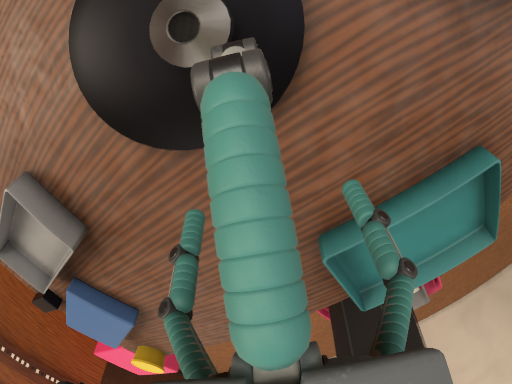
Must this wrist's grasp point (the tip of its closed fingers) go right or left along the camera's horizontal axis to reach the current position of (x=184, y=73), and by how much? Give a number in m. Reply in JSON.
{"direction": "left", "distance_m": 0.075}

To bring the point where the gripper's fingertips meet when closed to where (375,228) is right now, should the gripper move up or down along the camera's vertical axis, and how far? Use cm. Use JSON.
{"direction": "down", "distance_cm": 4.3}

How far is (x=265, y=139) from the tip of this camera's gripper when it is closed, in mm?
127

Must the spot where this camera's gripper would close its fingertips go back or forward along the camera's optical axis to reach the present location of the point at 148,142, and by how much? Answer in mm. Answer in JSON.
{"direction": "forward", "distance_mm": 101}

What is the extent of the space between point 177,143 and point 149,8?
14.9 centimetres

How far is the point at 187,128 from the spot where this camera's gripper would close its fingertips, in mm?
123

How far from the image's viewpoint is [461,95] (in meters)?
0.24

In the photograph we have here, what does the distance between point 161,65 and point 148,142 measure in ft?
0.30

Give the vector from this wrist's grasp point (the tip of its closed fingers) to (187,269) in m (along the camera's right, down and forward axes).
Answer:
(-0.049, 0.069, -0.019)

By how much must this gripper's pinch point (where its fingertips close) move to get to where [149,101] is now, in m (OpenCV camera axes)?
(-0.116, -0.074, 0.066)

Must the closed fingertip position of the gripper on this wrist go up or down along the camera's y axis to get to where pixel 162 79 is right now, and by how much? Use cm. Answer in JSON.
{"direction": "up", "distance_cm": 9.2}

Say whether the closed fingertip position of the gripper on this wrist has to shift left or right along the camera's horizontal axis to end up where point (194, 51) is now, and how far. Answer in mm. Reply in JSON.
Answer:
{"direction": "left", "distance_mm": 54}

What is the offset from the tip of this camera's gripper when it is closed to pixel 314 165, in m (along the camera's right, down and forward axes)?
(0.067, -0.013, 0.137)

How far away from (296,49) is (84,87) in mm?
236

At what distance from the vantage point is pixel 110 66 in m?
0.22

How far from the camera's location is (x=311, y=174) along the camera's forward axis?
319mm

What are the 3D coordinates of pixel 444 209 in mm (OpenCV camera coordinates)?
(306, 28, 342)

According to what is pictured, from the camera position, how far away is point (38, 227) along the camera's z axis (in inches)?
15.38

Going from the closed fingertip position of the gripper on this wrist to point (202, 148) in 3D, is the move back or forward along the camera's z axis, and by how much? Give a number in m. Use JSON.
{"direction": "forward", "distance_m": 0.108}

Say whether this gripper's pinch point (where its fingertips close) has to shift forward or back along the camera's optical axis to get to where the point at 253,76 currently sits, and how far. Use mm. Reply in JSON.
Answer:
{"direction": "back", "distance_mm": 121}
